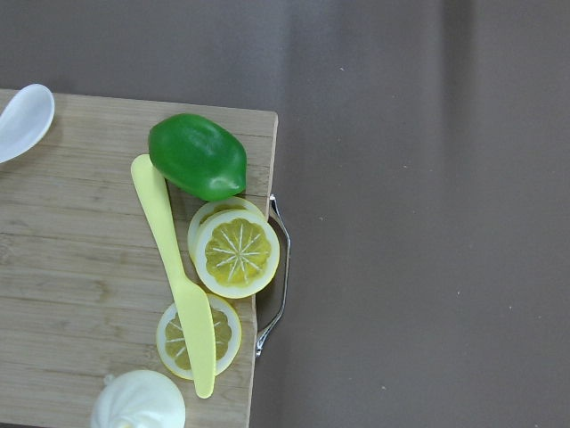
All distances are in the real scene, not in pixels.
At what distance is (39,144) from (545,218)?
0.386 metres

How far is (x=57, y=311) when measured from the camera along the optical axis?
0.293 meters

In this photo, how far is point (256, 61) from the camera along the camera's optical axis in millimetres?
329

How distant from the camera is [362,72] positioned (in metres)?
0.327

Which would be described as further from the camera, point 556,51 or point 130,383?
point 556,51

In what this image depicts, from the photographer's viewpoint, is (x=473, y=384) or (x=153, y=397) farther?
(x=473, y=384)

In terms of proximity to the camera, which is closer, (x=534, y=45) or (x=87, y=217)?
(x=87, y=217)

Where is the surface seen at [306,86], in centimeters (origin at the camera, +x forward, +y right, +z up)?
(32.7, 1.6, 10.0)

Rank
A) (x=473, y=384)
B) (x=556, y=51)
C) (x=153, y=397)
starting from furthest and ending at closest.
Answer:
(x=556, y=51)
(x=473, y=384)
(x=153, y=397)

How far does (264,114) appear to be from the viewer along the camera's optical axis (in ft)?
1.012

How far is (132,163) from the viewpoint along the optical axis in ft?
0.998

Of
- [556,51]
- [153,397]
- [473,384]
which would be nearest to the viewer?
[153,397]

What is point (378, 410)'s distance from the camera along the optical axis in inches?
11.72

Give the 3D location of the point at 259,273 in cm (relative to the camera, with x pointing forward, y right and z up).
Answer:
(27.8, -1.8, -4.1)

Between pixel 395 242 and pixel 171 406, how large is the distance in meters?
0.192

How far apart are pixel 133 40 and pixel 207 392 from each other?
0.905ft

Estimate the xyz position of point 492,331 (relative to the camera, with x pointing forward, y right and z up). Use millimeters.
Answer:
(303, 152, -87)

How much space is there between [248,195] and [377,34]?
0.552 ft

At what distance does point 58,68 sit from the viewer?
1.084 ft

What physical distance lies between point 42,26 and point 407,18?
0.297m

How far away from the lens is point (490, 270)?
0.308 m

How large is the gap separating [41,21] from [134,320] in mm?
254

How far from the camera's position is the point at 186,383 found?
0.284m
